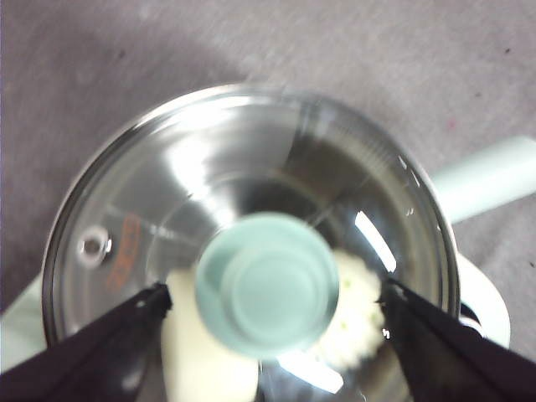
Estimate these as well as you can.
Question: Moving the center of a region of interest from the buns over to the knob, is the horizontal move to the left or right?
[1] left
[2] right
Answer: 1

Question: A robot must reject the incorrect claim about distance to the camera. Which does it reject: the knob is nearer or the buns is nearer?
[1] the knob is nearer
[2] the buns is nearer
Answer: 2

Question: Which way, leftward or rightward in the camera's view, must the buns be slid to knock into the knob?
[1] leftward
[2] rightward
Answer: 1

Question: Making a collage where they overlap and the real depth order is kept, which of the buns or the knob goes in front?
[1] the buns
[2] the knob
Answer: 2

